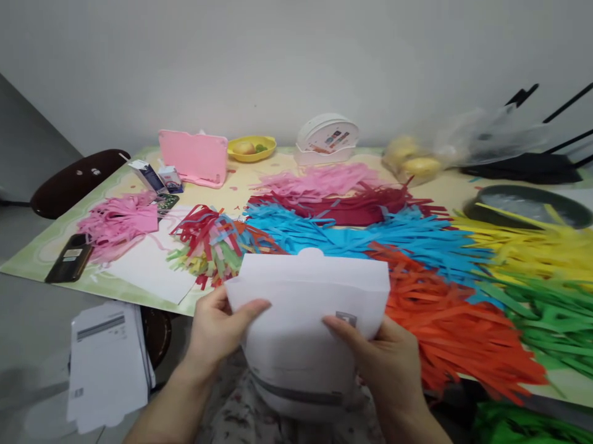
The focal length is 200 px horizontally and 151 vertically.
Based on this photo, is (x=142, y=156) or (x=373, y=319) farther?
(x=142, y=156)

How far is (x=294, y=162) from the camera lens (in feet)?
2.410

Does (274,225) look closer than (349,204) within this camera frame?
Yes

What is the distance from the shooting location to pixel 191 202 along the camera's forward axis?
0.537 meters

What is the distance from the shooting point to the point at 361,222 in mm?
556

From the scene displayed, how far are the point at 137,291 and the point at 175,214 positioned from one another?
0.278m

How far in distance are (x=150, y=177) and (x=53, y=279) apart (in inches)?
16.30

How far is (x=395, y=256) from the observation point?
0.458 m

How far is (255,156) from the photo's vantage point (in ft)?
2.281

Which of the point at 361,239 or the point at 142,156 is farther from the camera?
the point at 142,156

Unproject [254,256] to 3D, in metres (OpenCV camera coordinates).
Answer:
(-0.045, 0.051, 0.213)

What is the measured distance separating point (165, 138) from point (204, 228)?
17.61 inches

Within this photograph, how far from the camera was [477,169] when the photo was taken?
748mm

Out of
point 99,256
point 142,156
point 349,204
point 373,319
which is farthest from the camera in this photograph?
point 142,156

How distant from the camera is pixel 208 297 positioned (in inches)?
8.26

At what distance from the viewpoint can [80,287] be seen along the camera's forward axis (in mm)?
298

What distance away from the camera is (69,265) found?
31.0cm

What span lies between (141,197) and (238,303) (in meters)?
0.527

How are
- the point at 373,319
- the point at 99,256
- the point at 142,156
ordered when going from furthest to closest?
the point at 142,156 > the point at 99,256 > the point at 373,319

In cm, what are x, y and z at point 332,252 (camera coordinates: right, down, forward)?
(7.0, 8.8, 48.1)

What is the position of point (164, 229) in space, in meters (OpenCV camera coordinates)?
(-0.335, 0.027, 0.436)

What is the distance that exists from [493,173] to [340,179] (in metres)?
0.478

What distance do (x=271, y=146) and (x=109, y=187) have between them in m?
0.625
